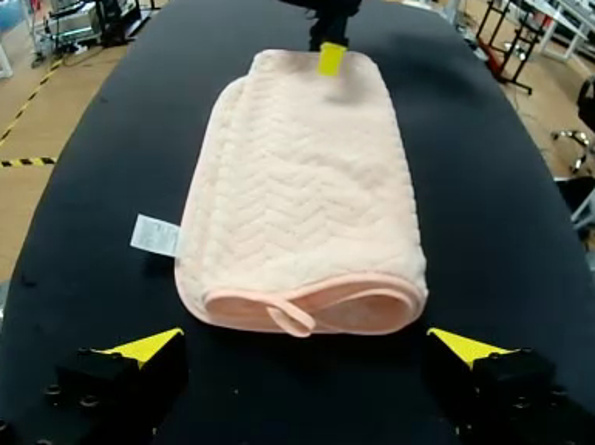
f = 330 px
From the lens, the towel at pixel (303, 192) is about 27.1 centimeters away.
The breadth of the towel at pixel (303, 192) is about 21.3 centimeters.
